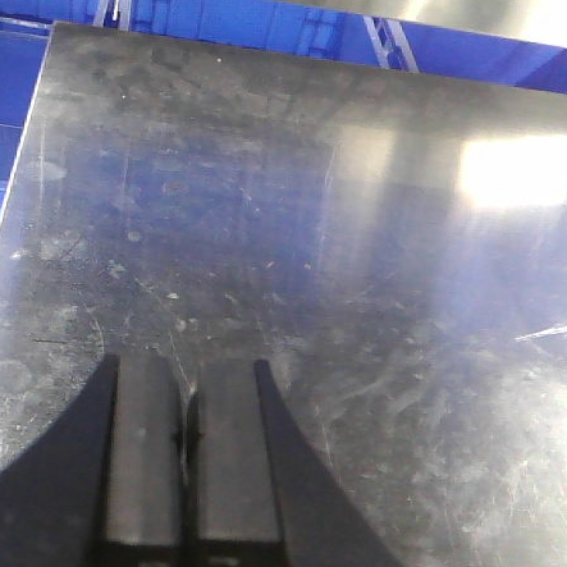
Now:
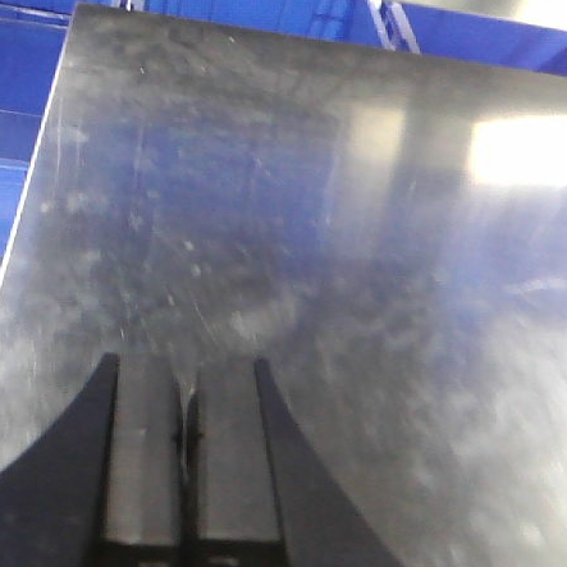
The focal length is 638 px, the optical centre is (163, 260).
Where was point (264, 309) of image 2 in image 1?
hidden
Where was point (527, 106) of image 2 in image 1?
[529, 129]
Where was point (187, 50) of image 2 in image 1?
[172, 73]
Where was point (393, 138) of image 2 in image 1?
[390, 167]
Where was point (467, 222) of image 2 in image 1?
[470, 259]
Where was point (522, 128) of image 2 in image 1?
[525, 153]
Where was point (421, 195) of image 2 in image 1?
[421, 230]
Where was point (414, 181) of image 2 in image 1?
[412, 214]
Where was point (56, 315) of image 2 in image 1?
[28, 381]
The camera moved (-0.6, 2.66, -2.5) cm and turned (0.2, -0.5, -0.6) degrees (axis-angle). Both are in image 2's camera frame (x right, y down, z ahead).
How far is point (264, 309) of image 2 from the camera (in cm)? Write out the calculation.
In image 1: hidden, so can't triangulate
Depth by eye: about 32.2 cm
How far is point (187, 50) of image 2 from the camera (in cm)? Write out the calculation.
In image 1: (172, 73)
Lens distortion: small
Without the rotation = (172, 73) rotated by (-0.2, 0.5, 0.6) degrees = (180, 76)
Parallax in y = 76 - 50 = 26 px
Pixels from centre = 76 - 260 = -184 px
Depth = (focal length * move down - pixels from centre * move ahead) / parallax = (638 * 2.66 - (-184) * (-2.5)) / 26 = (1697.08 - 460) / 26 = 1237.08 / 26 = 47.6 cm
